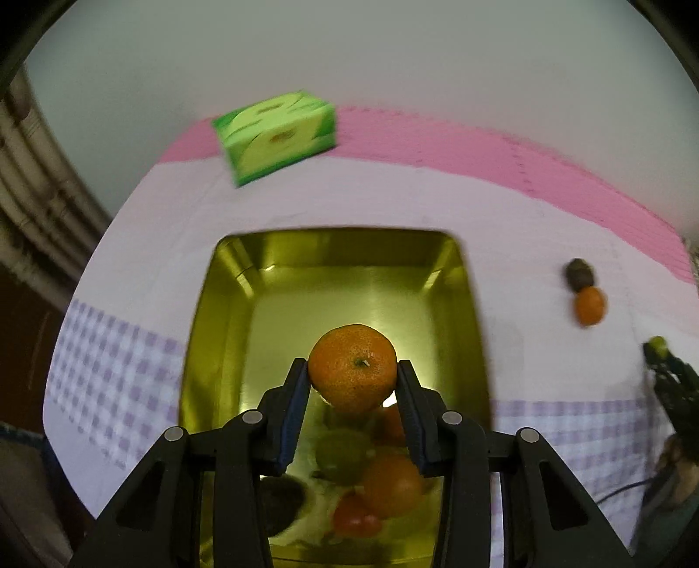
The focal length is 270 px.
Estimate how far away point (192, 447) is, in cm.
6.4
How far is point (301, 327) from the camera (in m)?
0.195
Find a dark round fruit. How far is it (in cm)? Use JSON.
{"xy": [579, 273], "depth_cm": 19.8}
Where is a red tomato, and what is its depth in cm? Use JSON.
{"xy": [353, 519], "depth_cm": 11.5}
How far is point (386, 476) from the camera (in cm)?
11.3
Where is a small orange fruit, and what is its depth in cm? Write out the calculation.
Location: (353, 361)
Opposite edges: (322, 335), (385, 398)
Apparent span = √((385 − 322)² + (398 − 335)²) = 89 px
Physical span ≈ 3.8 cm
Depth = focal length × physical span / apparent span = 270 × 3.8 / 89 = 11.5 cm
